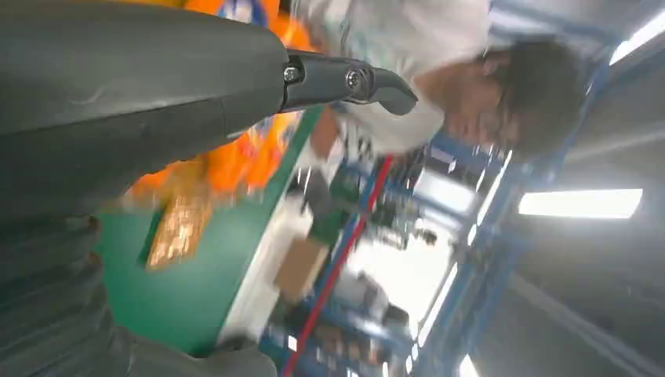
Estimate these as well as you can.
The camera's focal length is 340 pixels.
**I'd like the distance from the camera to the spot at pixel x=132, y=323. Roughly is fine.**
The spot at pixel x=132, y=323 sits about 21in away.

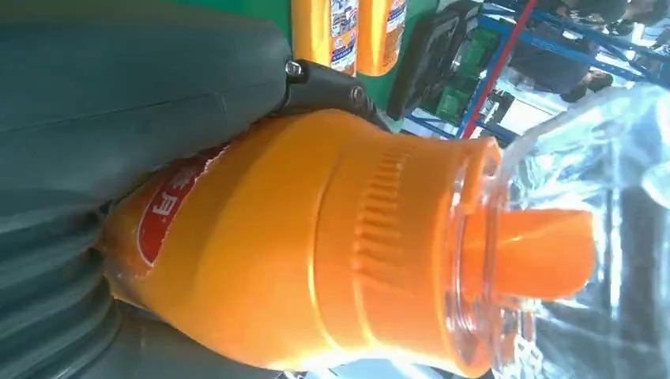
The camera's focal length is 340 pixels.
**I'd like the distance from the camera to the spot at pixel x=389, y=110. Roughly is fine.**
The spot at pixel x=389, y=110 sits about 35in away.

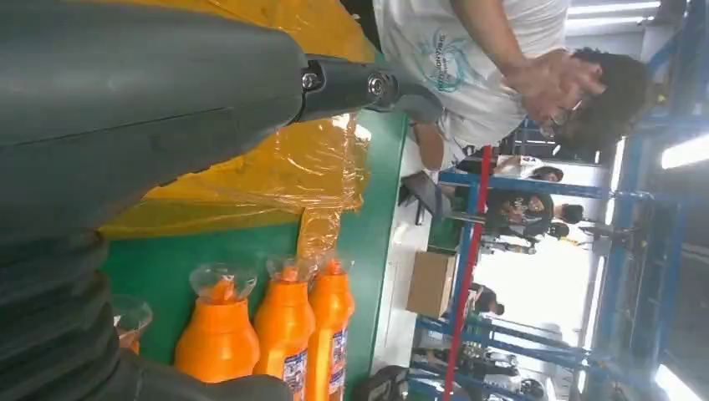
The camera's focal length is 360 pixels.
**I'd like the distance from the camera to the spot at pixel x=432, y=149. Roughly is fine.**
The spot at pixel x=432, y=149 sits about 43in away.

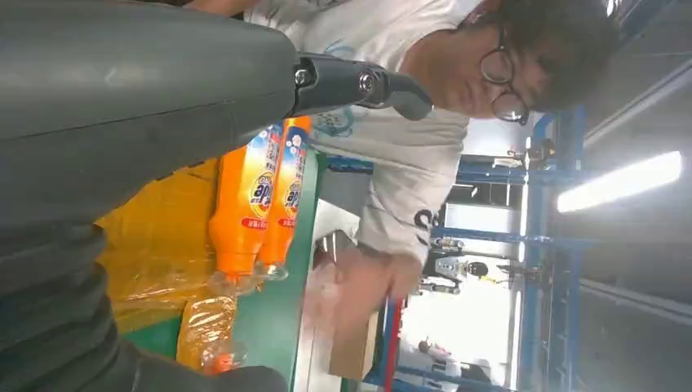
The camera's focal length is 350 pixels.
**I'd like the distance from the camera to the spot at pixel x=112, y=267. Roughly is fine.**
The spot at pixel x=112, y=267 sits about 13in away.

